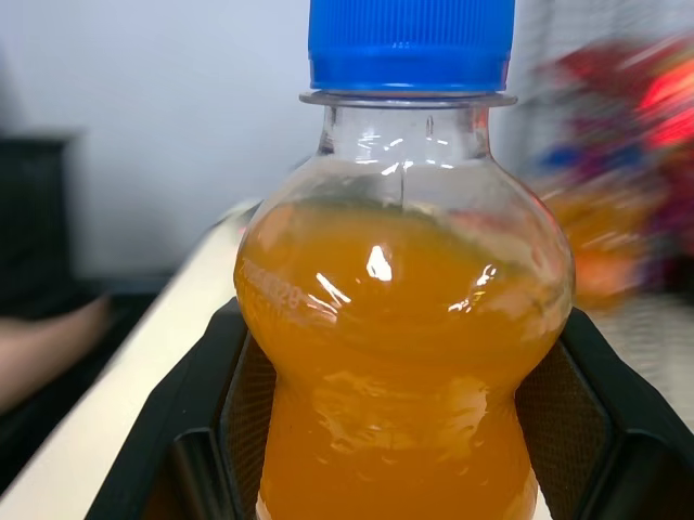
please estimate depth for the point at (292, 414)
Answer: approx. 2.9 in
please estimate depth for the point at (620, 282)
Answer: approx. 15.7 in
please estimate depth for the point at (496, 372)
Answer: approx. 2.5 in
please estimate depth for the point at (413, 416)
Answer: approx. 2.7 in
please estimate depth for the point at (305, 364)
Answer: approx. 2.6 in
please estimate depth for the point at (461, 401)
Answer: approx. 2.6 in
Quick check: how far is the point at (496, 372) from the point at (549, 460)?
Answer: approx. 0.9 in
